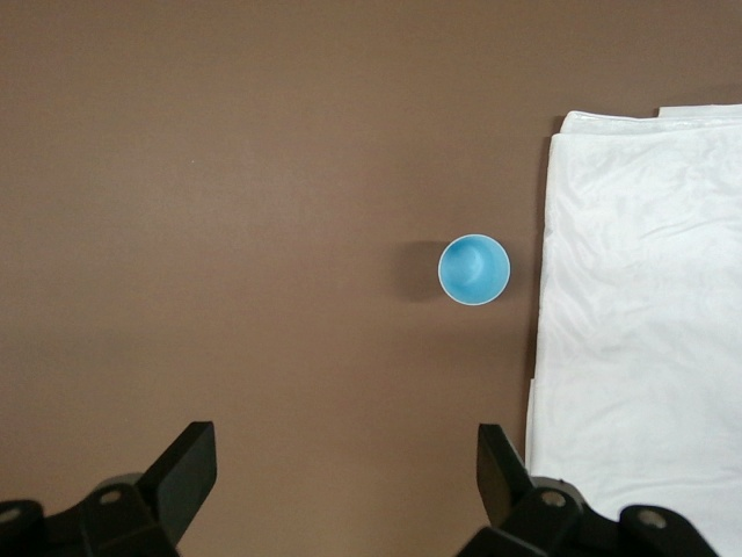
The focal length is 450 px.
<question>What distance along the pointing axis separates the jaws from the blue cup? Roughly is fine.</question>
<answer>around 0.40 m</answer>
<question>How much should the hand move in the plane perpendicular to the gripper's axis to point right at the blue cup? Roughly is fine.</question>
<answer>right by 0.14 m / up by 0.05 m</answer>
